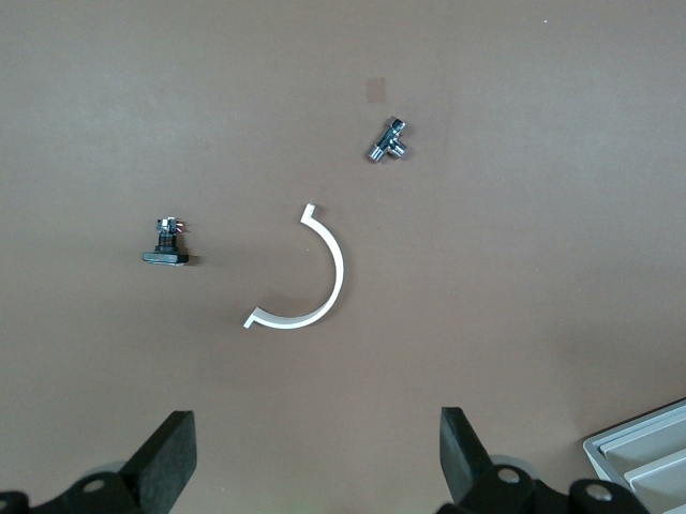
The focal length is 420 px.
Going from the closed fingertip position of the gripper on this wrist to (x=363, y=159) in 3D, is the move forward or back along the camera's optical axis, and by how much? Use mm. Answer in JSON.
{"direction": "forward", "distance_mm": 375}

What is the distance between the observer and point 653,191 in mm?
517

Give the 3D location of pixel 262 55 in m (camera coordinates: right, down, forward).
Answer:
(-0.107, -0.263, 0.525)

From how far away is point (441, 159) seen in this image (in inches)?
20.92

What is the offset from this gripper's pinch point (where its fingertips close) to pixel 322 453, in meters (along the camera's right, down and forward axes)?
(-0.027, 0.230, 0.466)

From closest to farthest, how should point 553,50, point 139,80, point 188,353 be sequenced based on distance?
point 553,50
point 139,80
point 188,353

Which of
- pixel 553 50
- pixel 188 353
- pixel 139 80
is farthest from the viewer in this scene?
pixel 188 353

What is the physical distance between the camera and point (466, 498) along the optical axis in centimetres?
9.7

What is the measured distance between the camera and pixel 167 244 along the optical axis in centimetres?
57.1

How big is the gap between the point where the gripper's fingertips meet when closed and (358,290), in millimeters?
412

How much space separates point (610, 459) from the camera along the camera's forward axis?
1.858 feet

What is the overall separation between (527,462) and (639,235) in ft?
1.16

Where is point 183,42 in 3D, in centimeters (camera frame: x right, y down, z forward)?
(-20.9, -28.2, 52.9)

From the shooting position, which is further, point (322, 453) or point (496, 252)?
point (322, 453)

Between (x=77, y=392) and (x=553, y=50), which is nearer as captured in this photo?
(x=553, y=50)

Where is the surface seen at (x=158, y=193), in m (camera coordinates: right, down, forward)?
(-0.260, -0.095, 0.571)

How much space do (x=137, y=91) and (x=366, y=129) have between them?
0.31 m

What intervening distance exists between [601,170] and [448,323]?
0.28 m

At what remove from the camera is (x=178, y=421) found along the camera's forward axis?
0.14m

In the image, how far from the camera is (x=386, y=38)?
50.9 centimetres

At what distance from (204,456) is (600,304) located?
2.045 feet

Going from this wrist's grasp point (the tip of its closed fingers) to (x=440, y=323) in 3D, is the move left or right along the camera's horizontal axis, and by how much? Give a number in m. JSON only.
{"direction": "right", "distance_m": 0.140}

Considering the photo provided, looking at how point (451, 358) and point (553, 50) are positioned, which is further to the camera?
point (451, 358)

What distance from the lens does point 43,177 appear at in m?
0.58

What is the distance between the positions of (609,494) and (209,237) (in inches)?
21.73

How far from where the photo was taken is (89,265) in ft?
1.97

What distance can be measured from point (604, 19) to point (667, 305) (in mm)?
368
